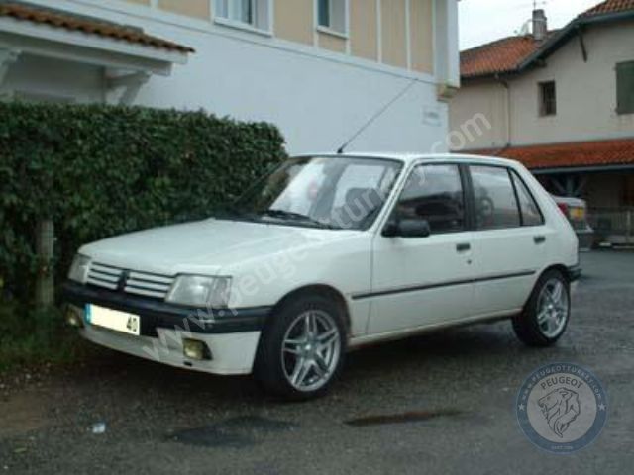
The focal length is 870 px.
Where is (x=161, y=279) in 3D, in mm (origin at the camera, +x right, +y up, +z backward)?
(-983, -267, -5535)

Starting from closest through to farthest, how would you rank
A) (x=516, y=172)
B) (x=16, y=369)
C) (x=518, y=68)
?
1. (x=16, y=369)
2. (x=516, y=172)
3. (x=518, y=68)

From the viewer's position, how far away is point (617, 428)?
5344 millimetres

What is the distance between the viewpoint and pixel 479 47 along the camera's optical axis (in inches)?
1444

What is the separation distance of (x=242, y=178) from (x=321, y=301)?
3.40 meters

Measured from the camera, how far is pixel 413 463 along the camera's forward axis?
4652mm

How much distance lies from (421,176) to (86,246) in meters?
2.61

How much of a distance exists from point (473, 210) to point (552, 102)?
86.0 feet

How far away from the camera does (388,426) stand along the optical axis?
17.5ft

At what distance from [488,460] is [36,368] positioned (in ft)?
11.5

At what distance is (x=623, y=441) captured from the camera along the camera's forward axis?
200 inches

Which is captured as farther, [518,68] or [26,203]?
[518,68]

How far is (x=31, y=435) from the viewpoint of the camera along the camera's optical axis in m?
5.05

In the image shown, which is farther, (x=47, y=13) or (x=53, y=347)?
(x=47, y=13)

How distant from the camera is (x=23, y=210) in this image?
7035mm

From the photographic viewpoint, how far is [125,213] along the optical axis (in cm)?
777

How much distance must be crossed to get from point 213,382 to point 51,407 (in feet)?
3.85

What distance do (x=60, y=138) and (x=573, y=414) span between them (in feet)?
14.9

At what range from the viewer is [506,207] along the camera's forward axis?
7609 millimetres

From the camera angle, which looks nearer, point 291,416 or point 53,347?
point 291,416

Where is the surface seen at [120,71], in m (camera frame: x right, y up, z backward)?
(-2.50, 2.11, -11.11)

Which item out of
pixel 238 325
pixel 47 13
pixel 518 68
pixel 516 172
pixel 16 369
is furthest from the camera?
pixel 518 68

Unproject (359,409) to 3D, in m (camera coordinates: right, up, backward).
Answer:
(0.28, -1.13, -5.72)
